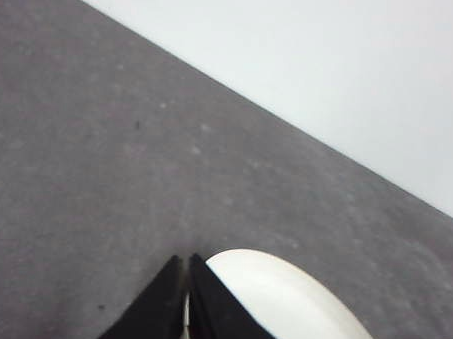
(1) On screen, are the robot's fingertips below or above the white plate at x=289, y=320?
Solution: Above.
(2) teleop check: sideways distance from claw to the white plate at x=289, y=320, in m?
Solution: Right by 0.085 m.
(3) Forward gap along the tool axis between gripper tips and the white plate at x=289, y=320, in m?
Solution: About 0.207 m.
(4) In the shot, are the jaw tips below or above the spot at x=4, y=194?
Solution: Below.
